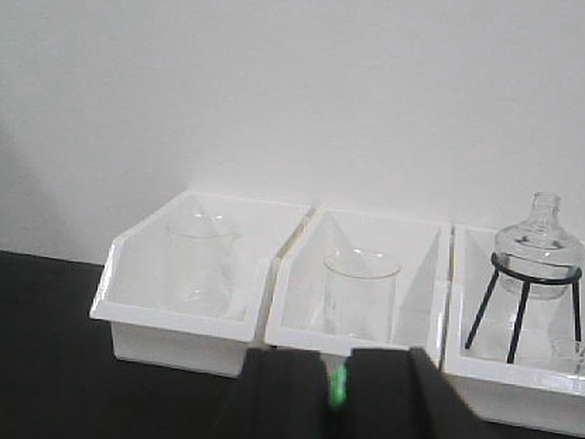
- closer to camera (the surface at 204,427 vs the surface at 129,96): The surface at 204,427
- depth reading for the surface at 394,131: 30in
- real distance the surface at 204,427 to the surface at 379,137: 14in
